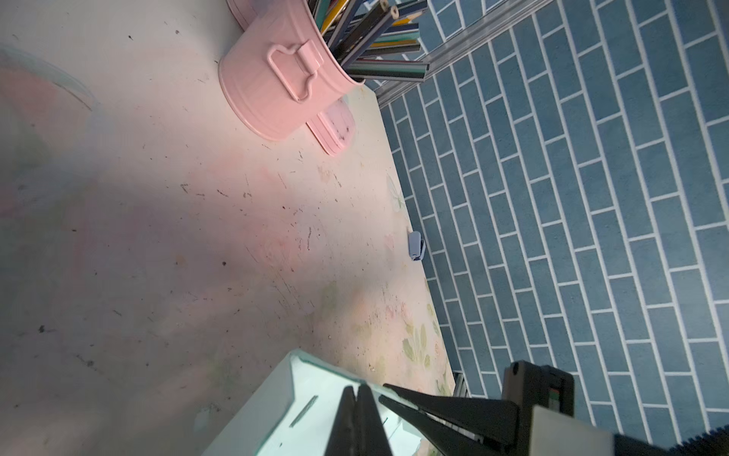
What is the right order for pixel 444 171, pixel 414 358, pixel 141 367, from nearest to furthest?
1. pixel 141 367
2. pixel 414 358
3. pixel 444 171

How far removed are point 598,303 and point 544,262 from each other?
0.392 feet

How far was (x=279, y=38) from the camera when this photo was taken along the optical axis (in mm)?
213

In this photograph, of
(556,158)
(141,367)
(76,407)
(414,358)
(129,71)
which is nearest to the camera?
(76,407)

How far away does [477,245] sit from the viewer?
64.0 centimetres

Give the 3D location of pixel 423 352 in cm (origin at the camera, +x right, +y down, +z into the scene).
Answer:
(14.1, 19.8, 52.3)

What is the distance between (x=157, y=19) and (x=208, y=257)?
19.7cm

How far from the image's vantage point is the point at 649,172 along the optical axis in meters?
0.475

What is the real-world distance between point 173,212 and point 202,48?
0.166 m

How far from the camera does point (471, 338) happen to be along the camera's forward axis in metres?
0.678

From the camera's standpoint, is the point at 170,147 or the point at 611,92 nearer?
the point at 170,147

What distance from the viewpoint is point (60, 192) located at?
0.484ft

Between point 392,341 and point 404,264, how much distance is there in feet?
0.547

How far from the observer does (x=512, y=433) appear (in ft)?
0.460

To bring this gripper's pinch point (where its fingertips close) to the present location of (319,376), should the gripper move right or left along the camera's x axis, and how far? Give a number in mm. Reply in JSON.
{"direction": "left", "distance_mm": 18}

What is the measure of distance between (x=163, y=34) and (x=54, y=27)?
0.075 metres

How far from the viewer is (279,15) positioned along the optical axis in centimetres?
20.8

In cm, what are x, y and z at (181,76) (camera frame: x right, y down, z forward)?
(-15.2, -14.1, 22.4)

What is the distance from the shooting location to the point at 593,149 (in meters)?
0.510

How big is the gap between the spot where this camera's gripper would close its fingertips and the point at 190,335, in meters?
0.149

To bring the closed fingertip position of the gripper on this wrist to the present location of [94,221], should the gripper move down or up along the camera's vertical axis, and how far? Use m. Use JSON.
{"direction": "up", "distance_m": 0.067}

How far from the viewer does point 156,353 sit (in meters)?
0.167

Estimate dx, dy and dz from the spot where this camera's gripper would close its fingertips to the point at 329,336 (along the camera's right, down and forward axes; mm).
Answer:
(-29, 47, 211)

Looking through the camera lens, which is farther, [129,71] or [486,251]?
[486,251]

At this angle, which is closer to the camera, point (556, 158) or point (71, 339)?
point (71, 339)

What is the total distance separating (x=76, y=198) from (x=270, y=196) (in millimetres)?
147

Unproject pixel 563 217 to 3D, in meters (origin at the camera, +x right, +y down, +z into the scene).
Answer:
(0.447, -0.064, 0.546)
